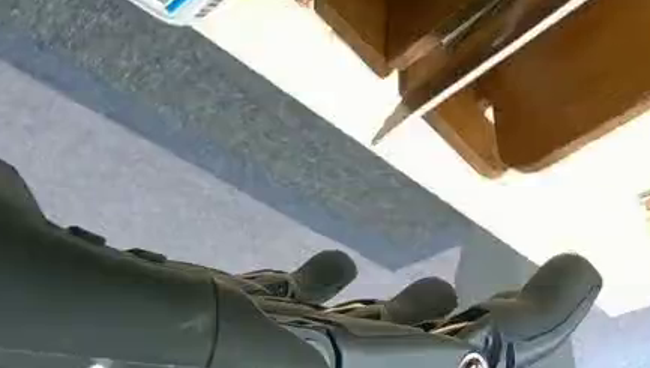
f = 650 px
The spot at (412, 141) appears at a camera distance of 1 ft.
The estimated depth of the spot at (352, 180) from the camera is 6 ft.
The distance between the camera and the spot at (201, 111) comes out to 5 ft.
Of the spot at (575, 101) and the spot at (125, 212), the more remote from the camera is the spot at (125, 212).
The depth at the spot at (288, 173) is 6 ft.
Measured point to point, the spot at (125, 212) and the spot at (72, 150) are 1 ft apart.
The vector from the spot at (575, 101) to the spot at (201, 111) has a length of 5 ft.
